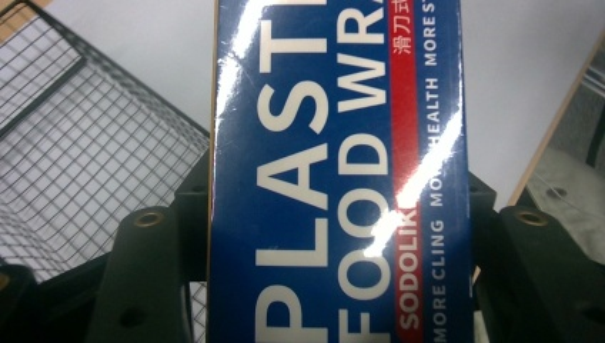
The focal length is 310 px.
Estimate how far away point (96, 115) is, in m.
0.297
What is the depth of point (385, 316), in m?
0.068
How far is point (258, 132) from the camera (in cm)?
7.5
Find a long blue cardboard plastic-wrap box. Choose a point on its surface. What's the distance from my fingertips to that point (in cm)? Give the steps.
Where the fingertips would meet: pixel (316, 158), depth ≈ 10.8 cm
Long blue cardboard plastic-wrap box: pixel (341, 266), depth ≈ 7.0 cm
Ahead = object depth − fingertip depth = 7.0 − 10.8 = -3.8 cm
Right of the fingertips ≈ 0.4 cm
Down from the fingertips ≈ 2.6 cm
Distance = √(ahead² + right² + down²) = √((-3.8)² + 0.4² + 2.6²) = 4.6 cm
